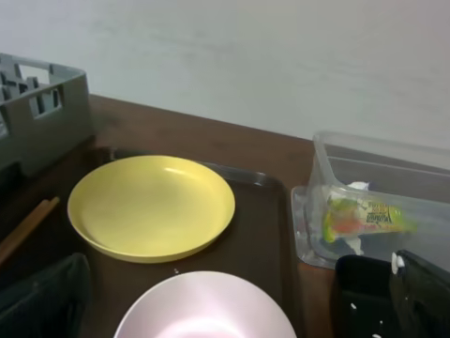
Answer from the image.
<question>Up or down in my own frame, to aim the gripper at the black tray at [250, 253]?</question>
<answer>Down.</answer>
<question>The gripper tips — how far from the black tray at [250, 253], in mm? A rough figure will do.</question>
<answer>238 millimeters.</answer>
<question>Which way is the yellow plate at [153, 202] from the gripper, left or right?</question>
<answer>Left.</answer>
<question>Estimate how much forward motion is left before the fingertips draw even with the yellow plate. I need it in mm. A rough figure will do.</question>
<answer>248 millimeters.</answer>
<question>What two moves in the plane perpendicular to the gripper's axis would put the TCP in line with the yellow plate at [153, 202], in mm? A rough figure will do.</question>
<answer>101 millimeters left, 122 millimeters down.</answer>
